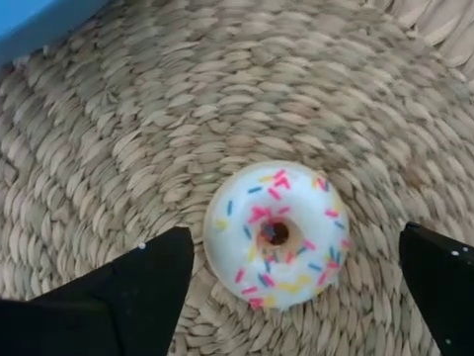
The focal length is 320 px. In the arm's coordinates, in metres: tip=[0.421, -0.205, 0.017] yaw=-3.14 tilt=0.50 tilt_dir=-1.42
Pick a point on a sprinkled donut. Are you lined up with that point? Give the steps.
Sprinkled donut: pixel (276, 234)
Where the gripper would land: (296, 234)
Gap right in the picture ≈ -0.007 m
Gap up in the picture ≈ 0.000 m
Picture right, in the arm's axes = (cos(yaw), sin(yaw)) = (cos(-3.14), sin(-3.14)) = (-1.000, -0.002)
Picture up, in the arm's axes = (-sin(yaw), cos(yaw)) = (0.002, -1.000)
Move = gap right × picture right + gap up × picture up = -0.007 × (-1.000, -0.002) + 0.000 × (0.002, -1.000) = (0.007, 0.000) m
New position = tip + move = (0.421, -0.205) + (0.007, 0.000) = (0.428, -0.205) m
Length of the move = √(0.007² + 0.000²) = 0.007 m
Lined up (within 0.02 m)? 0.007 < 0.02, so yes
